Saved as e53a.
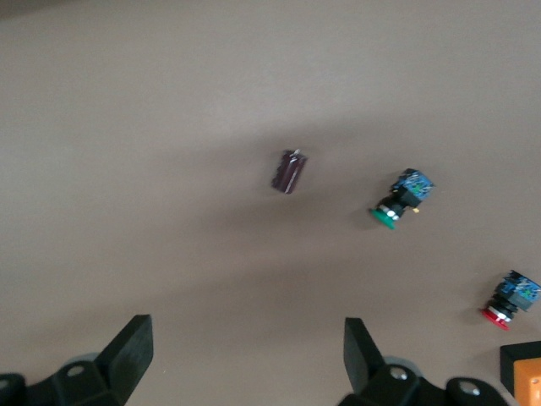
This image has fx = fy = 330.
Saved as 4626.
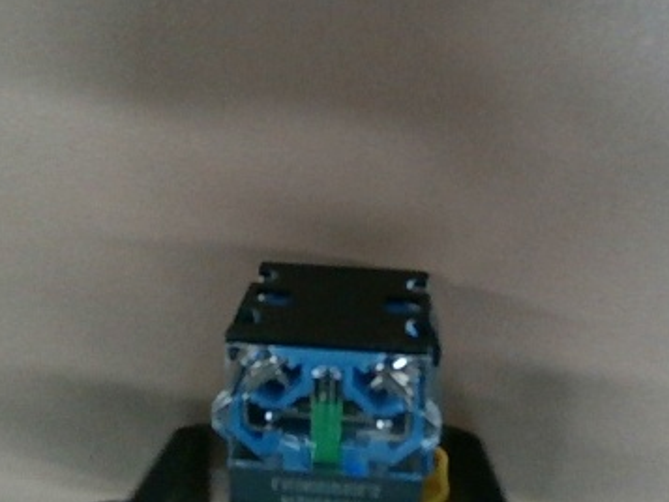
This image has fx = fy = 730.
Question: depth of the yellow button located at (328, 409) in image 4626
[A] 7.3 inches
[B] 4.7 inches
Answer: [B] 4.7 inches

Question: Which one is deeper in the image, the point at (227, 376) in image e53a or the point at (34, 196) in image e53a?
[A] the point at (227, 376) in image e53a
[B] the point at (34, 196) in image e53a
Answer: [A] the point at (227, 376) in image e53a

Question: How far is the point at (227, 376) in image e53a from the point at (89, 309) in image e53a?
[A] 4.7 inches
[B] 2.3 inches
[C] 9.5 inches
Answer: [C] 9.5 inches

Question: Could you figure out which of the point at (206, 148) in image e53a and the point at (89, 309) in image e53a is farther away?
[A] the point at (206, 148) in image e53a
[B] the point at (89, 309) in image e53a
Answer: [B] the point at (89, 309) in image e53a

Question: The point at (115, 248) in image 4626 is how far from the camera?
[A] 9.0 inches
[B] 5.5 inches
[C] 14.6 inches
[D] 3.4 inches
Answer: [B] 5.5 inches

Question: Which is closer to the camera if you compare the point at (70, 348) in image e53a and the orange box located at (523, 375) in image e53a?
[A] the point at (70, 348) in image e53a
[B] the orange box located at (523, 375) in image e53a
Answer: [B] the orange box located at (523, 375) in image e53a

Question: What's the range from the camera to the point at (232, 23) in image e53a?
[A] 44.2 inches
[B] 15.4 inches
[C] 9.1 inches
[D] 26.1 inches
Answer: [B] 15.4 inches

